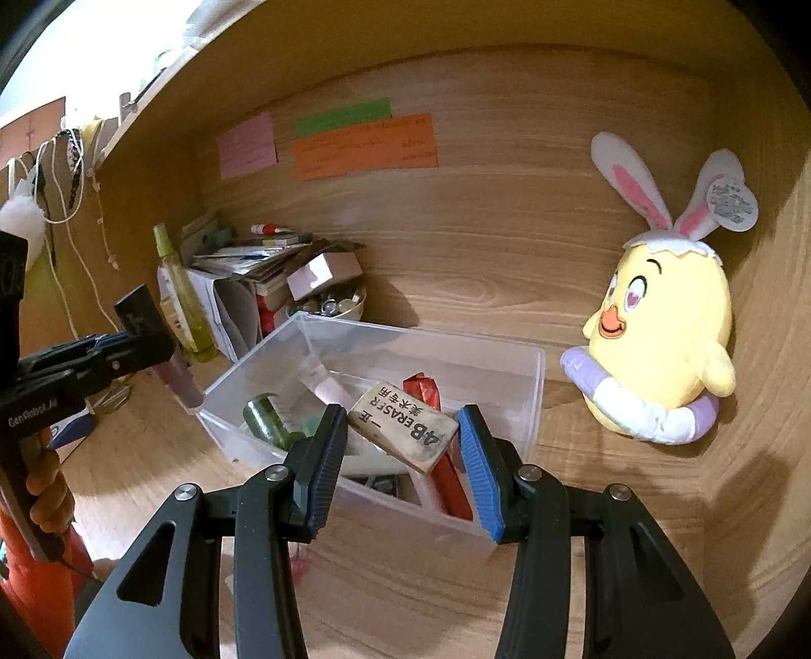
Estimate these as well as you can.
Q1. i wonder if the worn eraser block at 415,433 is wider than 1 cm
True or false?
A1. True

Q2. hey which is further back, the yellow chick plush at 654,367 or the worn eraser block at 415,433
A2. It would be the yellow chick plush.

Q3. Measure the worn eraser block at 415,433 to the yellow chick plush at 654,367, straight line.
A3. The distance is about 18.4 cm.

